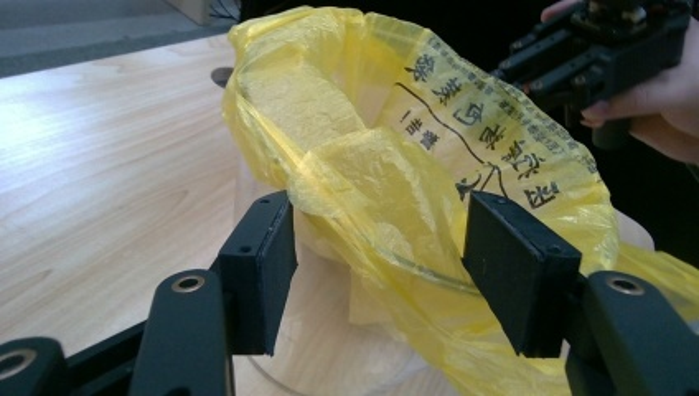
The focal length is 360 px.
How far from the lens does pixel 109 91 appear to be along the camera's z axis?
32.8 cm

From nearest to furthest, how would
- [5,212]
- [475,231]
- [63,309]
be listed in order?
[475,231], [63,309], [5,212]

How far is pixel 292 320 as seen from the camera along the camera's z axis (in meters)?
0.238

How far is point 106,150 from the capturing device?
283mm

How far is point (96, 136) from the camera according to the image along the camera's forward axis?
28.9cm

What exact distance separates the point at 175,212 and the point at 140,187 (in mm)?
34

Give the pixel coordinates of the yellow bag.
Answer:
(412, 155)

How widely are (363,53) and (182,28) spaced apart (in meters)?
1.843

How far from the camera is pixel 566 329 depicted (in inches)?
2.87

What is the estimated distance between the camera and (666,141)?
0.264 metres

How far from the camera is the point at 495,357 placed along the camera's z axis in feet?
0.409

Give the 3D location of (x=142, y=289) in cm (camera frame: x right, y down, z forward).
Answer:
(-12.8, 5.7, 22.0)

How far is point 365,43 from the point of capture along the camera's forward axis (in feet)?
0.719

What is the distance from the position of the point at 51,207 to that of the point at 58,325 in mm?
87

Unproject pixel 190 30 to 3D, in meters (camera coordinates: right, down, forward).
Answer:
(-0.769, -0.811, 1.718)

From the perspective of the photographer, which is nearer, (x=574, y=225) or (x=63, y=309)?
(x=574, y=225)

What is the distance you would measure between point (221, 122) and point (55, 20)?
5.408 feet

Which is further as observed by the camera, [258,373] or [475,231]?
[258,373]
